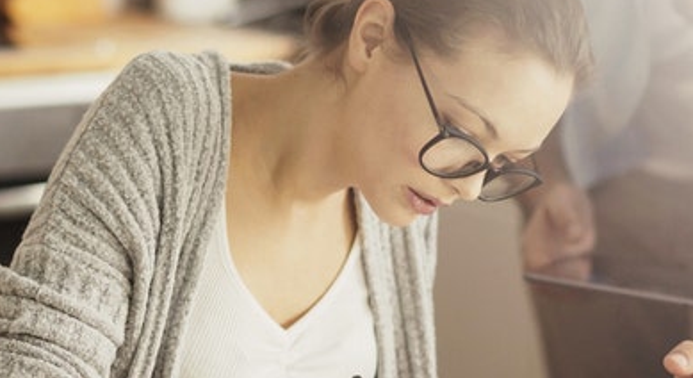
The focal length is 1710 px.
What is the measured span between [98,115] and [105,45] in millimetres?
1647

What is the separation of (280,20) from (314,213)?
2.05m

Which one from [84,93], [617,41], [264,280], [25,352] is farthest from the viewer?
[84,93]

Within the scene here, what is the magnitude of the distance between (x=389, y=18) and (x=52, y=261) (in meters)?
0.37

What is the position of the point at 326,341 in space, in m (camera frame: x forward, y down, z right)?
(1.69, 0.15, -0.02)

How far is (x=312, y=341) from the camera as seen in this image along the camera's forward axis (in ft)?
5.52

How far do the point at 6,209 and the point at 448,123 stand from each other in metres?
1.68

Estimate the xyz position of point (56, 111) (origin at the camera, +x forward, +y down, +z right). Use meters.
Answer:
(3.06, -0.14, -0.52)

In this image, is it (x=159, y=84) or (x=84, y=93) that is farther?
(x=84, y=93)

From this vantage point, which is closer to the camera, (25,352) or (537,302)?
(25,352)

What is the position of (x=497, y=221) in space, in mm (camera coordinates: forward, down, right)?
(3075, 60, 273)

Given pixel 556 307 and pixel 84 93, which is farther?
pixel 84 93

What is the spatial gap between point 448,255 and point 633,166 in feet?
2.81

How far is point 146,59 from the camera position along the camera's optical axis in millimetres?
1636

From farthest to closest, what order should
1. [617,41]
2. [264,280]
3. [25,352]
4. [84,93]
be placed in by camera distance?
[84,93]
[617,41]
[264,280]
[25,352]

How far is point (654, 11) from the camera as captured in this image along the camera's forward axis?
2.20 meters

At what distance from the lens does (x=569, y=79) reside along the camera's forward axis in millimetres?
1517

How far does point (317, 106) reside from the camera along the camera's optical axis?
165 centimetres

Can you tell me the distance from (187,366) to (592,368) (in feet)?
3.07

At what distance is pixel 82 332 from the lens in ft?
4.72

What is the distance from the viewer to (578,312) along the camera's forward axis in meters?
2.34

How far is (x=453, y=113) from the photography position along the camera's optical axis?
1.48m

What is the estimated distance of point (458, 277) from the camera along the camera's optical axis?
3185 millimetres
